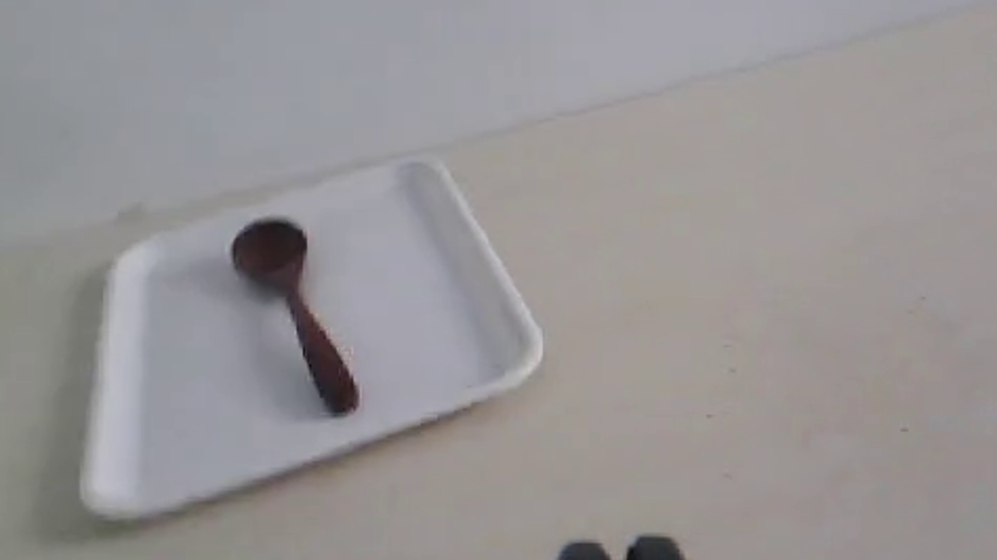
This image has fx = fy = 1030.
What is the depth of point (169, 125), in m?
0.636
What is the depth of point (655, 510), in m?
0.375
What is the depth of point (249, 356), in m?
0.502
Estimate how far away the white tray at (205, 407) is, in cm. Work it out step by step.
True size ~ 19.6 cm
Edges: (93, 396), (498, 261)
Apparent size = sqrt((498 - 93)**2 + (396 - 261)**2) = 427 px
Distance from the camera = focal length * true size / apparent size = 1030 * 19.6 / 427 = 47.3 cm
